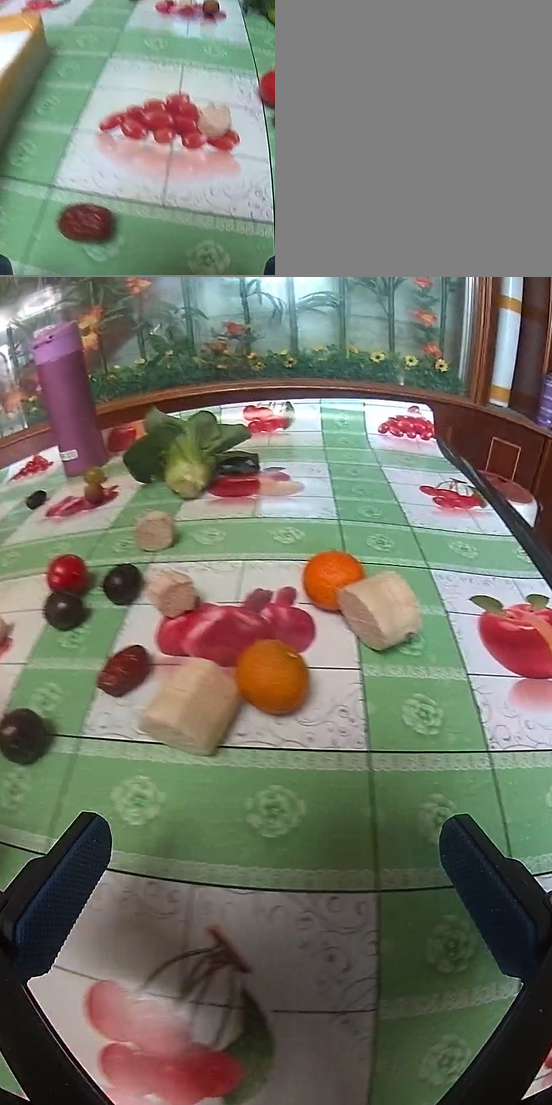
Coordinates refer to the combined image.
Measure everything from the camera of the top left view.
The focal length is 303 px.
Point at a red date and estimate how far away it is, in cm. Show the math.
Pixel: (86, 222)
Edge pixels: (87, 203), (87, 243)
Size in pixels = 243 − 203 = 40 px
Real size ≈ 2.0 cm
Distance = focal length × real size / size in pixels = 303 × 2.0 / 40 = 15.2 cm
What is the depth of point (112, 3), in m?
0.345
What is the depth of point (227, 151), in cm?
19.5
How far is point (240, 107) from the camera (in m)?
0.221
